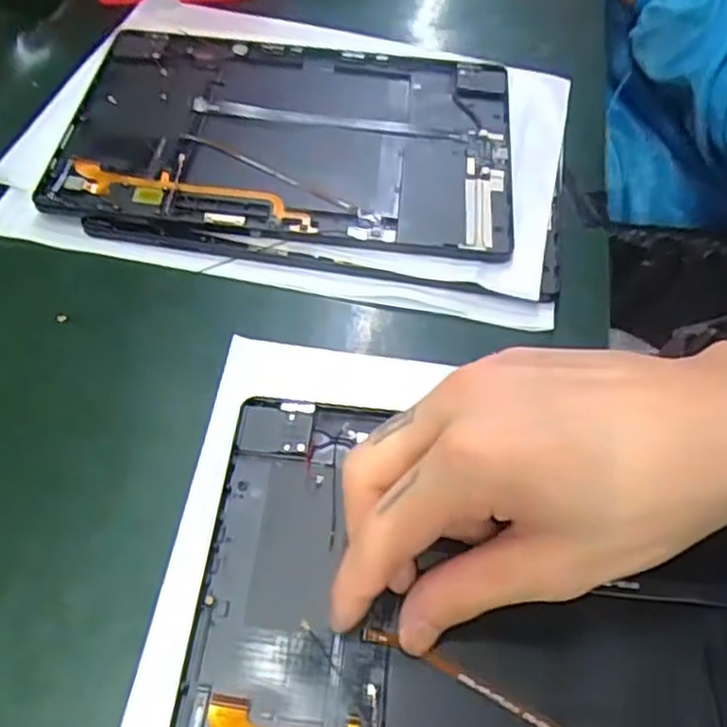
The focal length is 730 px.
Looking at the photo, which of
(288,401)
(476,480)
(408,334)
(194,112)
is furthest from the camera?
(194,112)

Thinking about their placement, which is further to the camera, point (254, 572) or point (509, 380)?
point (254, 572)

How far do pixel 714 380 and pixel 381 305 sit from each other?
0.160 m

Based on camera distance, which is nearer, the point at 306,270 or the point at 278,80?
the point at 306,270

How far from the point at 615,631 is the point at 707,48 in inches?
18.07

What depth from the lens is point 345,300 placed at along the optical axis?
34.8 cm

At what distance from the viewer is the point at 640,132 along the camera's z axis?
64.5 cm

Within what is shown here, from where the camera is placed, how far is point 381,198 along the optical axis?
37.4 centimetres

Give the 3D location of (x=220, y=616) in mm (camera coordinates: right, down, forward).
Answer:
(-51, 90, 258)

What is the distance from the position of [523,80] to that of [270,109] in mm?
172

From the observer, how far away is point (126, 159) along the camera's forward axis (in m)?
0.377

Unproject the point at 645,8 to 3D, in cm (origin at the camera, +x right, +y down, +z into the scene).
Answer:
(22.2, -28.0, 57.3)

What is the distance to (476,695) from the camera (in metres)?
0.246

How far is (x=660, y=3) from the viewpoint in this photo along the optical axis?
558 millimetres

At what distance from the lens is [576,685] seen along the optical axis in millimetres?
250

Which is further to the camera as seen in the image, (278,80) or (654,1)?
(654,1)

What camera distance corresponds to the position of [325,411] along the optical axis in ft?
1.000

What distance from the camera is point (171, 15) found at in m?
0.470

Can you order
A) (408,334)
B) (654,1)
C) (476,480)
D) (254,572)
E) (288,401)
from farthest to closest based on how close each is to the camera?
(654,1), (408,334), (288,401), (254,572), (476,480)

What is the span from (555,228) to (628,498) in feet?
0.678

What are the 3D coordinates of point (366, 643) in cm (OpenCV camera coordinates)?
(0.1, 9.8, 25.3)

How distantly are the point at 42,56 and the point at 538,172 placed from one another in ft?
1.098

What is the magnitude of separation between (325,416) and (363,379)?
0.024m
